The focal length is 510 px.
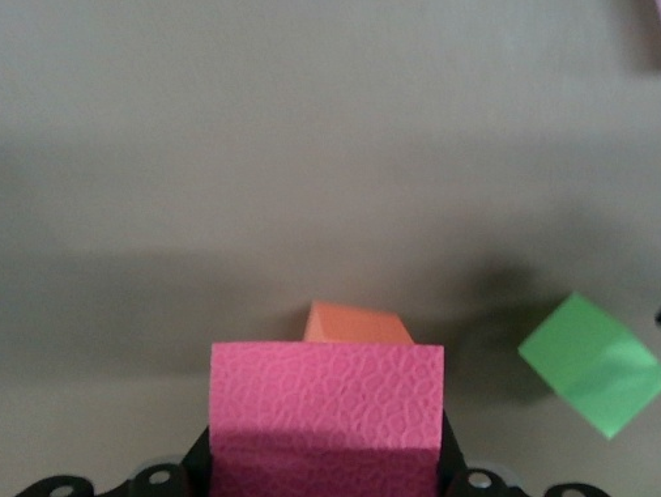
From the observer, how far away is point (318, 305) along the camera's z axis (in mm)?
332

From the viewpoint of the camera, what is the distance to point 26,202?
0.978ft

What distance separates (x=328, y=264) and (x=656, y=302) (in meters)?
0.256

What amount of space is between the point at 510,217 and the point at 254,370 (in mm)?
259

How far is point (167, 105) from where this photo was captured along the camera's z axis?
0.290m

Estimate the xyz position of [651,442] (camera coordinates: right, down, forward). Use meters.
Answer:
(0.277, 0.167, 0.414)

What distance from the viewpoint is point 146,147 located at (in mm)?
296

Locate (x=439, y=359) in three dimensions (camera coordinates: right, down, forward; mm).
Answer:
(26, 27, 120)

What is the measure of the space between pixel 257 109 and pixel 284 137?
0.86 inches

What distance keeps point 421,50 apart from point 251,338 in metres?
0.210

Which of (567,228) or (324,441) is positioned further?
(567,228)

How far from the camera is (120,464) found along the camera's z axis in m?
0.357

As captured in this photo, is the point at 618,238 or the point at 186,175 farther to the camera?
the point at 618,238

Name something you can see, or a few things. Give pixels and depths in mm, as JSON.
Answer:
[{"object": "crimson red foam cube", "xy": [325, 445], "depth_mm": 117}]

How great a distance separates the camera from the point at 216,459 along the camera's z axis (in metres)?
0.119

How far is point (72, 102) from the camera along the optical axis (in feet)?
0.935

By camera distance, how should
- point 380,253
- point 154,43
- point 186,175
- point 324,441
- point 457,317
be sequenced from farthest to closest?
point 457,317 > point 380,253 > point 186,175 > point 154,43 > point 324,441

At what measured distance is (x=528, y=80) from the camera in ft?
1.012
